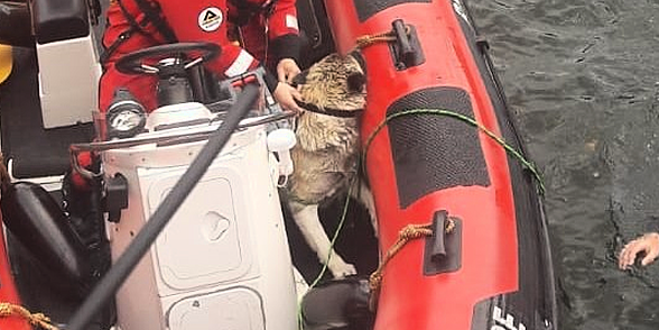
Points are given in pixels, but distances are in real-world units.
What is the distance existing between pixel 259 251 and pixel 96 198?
2.19 ft

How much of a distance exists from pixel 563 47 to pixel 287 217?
1985mm

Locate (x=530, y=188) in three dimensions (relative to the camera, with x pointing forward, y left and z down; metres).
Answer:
(3.75, -0.62, 0.07)

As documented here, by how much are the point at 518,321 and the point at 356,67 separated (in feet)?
3.77

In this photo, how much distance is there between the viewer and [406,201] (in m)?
3.59

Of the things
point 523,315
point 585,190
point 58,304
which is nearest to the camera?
point 523,315

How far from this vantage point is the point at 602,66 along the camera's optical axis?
209 inches

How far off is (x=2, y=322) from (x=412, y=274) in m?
1.08

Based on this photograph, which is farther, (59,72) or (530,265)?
(59,72)

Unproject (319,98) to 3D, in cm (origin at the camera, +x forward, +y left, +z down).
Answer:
(395, 3, -21)

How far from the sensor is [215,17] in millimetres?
3578

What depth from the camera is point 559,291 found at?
4.25m

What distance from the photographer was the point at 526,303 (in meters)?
3.29

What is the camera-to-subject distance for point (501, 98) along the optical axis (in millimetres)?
4021

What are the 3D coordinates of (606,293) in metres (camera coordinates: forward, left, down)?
(4.26, -0.97, 0.45)

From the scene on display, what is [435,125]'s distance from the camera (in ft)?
12.1

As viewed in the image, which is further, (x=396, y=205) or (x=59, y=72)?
(x=59, y=72)

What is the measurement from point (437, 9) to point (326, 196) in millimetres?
763

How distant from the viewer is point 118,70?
355 centimetres

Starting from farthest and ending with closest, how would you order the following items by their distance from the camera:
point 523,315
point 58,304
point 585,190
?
point 585,190
point 58,304
point 523,315

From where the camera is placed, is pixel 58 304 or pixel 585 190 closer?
pixel 58 304

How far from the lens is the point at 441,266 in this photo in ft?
10.7

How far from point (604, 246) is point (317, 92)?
126 centimetres
